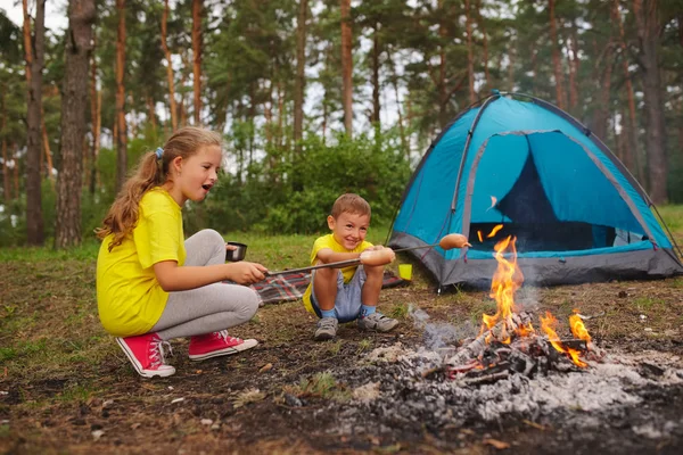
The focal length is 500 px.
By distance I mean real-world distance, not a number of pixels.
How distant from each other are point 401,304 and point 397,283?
2.51 feet

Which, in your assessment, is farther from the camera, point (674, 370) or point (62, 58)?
point (62, 58)

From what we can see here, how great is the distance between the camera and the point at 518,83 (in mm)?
27141

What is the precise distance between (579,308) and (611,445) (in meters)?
2.45

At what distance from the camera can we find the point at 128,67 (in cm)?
1947

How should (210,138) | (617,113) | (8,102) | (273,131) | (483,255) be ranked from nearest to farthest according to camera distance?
(210,138) < (483,255) < (273,131) < (8,102) < (617,113)

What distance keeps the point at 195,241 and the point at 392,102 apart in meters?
24.0

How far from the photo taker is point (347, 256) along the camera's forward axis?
3.06 m

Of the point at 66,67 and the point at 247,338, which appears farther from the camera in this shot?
the point at 66,67

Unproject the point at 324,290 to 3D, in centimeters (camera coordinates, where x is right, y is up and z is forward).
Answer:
(-11, -42, 329)

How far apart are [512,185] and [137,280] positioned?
5.79m

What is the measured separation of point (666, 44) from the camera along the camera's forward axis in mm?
19234

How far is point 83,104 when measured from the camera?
8234 millimetres

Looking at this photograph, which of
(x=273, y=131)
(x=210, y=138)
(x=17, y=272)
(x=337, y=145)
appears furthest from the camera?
(x=273, y=131)

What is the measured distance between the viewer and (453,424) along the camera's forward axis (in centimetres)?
181

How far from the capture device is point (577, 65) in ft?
79.8

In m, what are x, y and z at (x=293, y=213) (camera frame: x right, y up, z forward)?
(-1.03, 0.30, 10.52)

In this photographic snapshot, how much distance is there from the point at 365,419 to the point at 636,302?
2941 mm

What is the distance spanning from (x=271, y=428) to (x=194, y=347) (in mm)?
1279

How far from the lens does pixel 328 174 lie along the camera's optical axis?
10.7 meters

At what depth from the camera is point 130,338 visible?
8.77ft

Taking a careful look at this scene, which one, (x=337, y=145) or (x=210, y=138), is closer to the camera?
(x=210, y=138)

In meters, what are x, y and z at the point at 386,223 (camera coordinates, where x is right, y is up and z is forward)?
(0.95, 0.08, 10.54)
